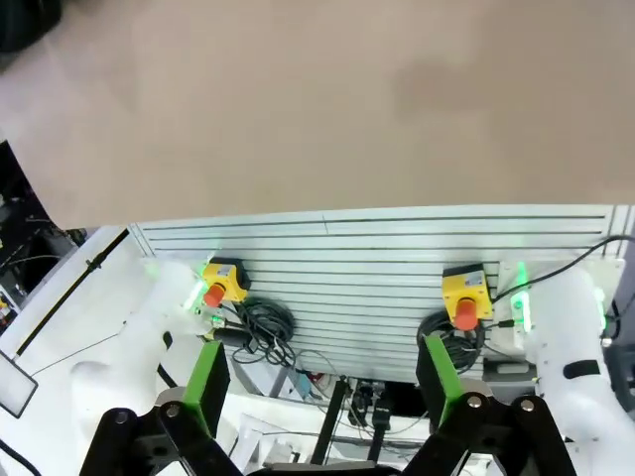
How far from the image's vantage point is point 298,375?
39.37 inches

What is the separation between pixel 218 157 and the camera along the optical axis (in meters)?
0.425

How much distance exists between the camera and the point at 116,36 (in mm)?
346

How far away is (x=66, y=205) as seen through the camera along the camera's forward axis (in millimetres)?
610

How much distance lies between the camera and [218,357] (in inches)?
5.11

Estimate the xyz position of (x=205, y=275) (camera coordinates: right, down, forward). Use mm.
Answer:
(-234, 69, 741)

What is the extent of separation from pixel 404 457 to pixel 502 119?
3.195ft

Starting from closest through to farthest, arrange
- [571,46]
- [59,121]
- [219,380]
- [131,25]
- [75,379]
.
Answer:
1. [219,380]
2. [571,46]
3. [131,25]
4. [59,121]
5. [75,379]

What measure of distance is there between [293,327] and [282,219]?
31.0 cm

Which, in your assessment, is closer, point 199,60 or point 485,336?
point 199,60

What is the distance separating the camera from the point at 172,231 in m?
0.777

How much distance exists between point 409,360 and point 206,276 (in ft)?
1.639

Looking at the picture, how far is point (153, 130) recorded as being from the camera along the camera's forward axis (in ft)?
1.403

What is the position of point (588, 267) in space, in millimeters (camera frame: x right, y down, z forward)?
(455, 41, 479)

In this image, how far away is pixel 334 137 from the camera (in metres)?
0.364

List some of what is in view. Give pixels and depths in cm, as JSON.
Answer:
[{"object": "brown tabletop", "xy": [327, 99], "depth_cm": 33.9}, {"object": "ribbed aluminium rail", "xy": [377, 269], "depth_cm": 65.4}]

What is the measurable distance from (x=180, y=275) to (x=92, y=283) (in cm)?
50.1

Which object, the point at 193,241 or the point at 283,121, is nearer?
the point at 283,121
